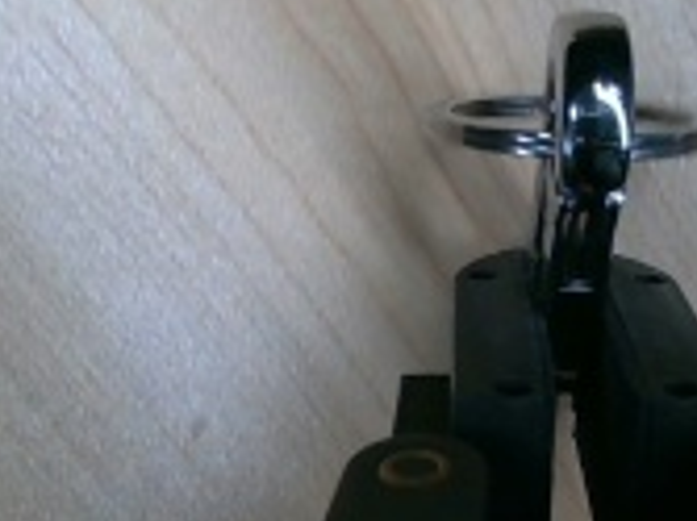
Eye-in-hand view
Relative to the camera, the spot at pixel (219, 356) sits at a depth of 0.11m.
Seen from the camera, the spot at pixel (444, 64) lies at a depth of 0.11m.
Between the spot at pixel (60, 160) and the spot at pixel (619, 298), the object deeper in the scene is the spot at pixel (60, 160).
